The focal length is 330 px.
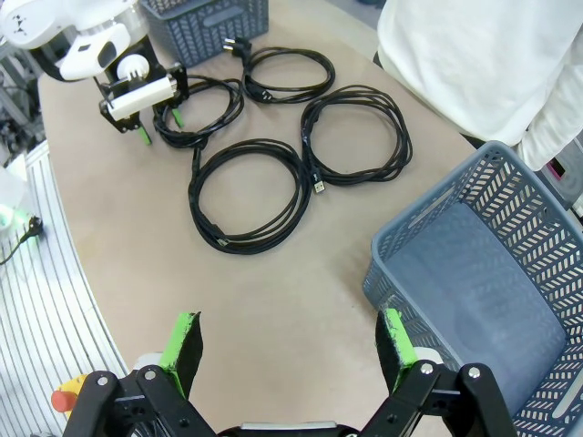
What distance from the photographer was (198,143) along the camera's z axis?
47.1cm

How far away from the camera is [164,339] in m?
0.37

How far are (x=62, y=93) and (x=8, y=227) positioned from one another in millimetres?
346

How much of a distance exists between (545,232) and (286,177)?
0.35m

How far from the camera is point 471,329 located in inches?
14.04

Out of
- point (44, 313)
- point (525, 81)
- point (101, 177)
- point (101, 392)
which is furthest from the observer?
point (44, 313)

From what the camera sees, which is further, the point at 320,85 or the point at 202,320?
the point at 320,85

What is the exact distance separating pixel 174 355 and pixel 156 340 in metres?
0.31

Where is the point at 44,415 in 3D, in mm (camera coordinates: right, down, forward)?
(-489, 374, 437)

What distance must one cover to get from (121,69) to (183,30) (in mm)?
228

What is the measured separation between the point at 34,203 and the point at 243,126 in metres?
0.57

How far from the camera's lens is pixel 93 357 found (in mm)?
492

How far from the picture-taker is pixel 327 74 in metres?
0.54

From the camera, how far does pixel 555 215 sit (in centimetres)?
29.0

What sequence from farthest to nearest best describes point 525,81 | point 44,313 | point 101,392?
point 44,313 → point 525,81 → point 101,392

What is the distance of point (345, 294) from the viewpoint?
0.39m

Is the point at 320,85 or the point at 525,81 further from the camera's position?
the point at 320,85

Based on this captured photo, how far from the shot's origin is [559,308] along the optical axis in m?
0.34

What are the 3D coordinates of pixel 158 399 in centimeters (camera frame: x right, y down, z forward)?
(-3.7, 4.8, 7.7)

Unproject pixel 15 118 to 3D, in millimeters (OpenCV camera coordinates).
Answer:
(-1744, -680, 1463)

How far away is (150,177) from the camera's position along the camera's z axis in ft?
1.52

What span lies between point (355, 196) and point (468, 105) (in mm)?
244

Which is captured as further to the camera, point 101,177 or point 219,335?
point 101,177
